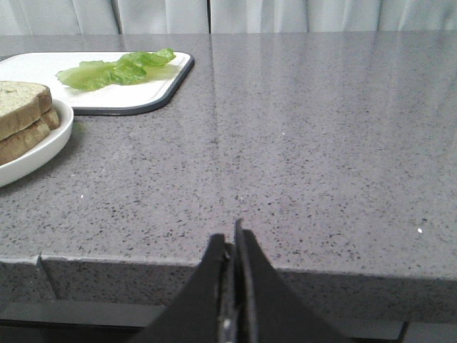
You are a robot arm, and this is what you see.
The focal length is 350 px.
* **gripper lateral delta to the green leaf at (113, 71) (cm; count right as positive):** -15.0
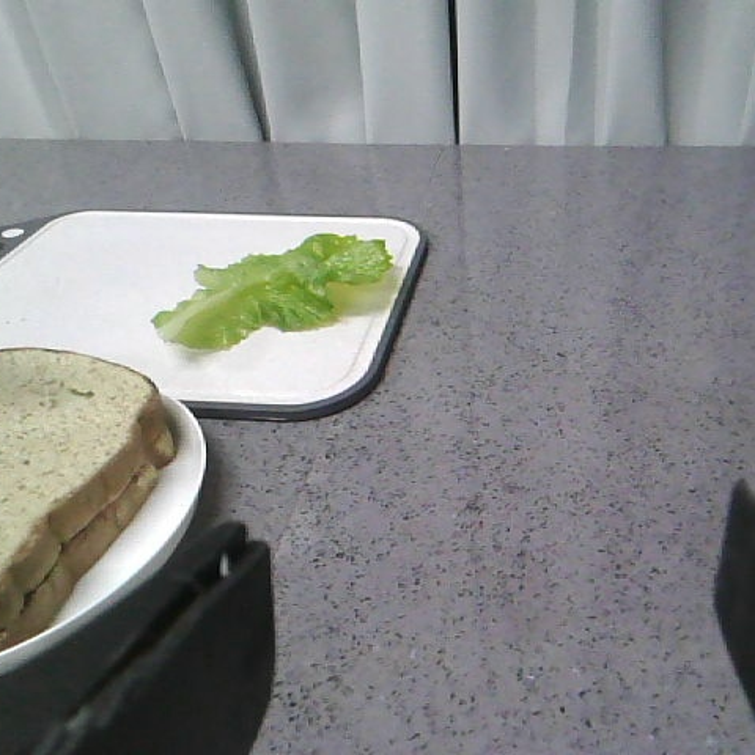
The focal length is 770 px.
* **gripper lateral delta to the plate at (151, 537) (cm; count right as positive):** -14.6
